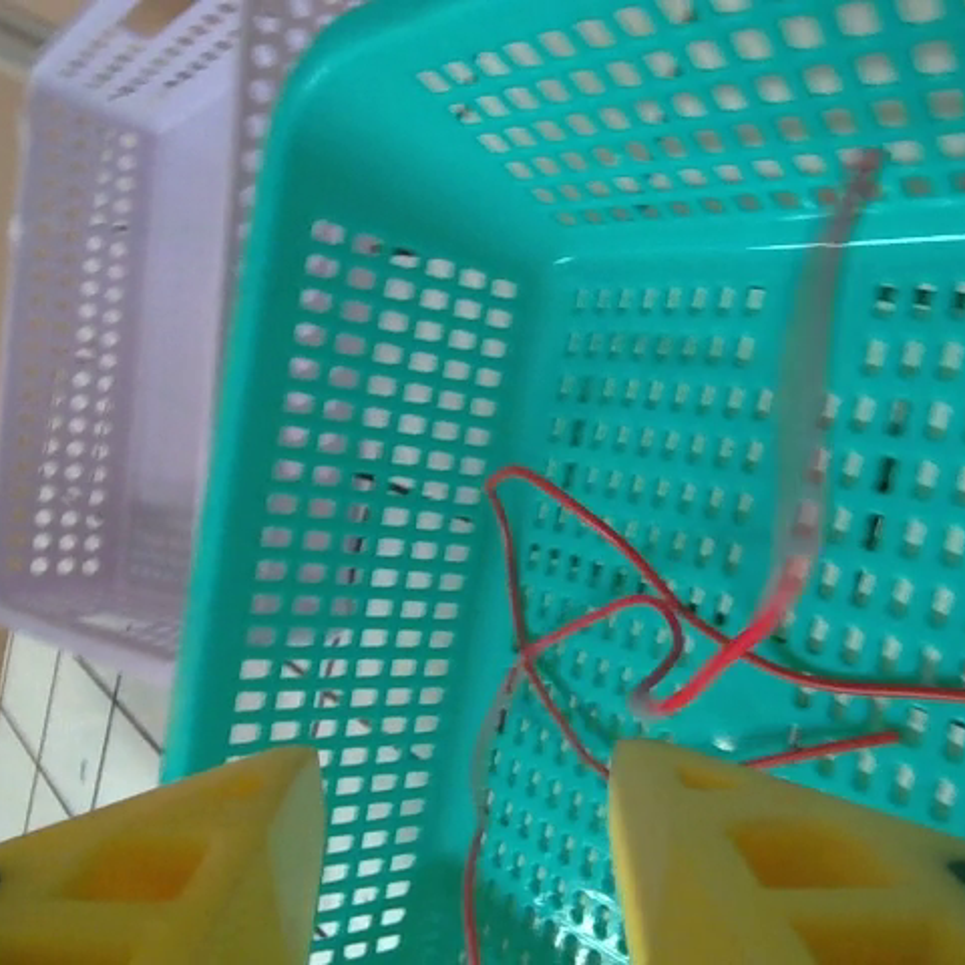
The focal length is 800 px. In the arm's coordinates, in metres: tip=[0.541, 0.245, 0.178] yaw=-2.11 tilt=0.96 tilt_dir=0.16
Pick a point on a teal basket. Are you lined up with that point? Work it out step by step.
Teal basket: at (539, 212)
Where the gripper would land if lowered straight down: (869, 711)
Gap right in the image ≈ -0.071 m
Gap up in the image ≈ 0.158 m
Image right, in the arm's axes = (cos(yaw), sin(yaw)) = (cos(-2.11), sin(-2.11)) = (-0.513, -0.858)
Image up, in the arm's axes = (-sin(yaw), cos(yaw)) = (0.858, -0.513)
Move = gap right × image right + gap up × image up = -0.071 × (-0.513, -0.858) + 0.158 × (0.858, -0.513) = (0.172, -0.020) m
Target = tip + move = (0.541, 0.245) + (0.172, -0.020) = (0.713, 0.225) m
Length of the move = √(0.172² + (-0.020)²) = 0.173 m
Lined up (within 0.02 m)? 0.173 ≥ 0.02, so no
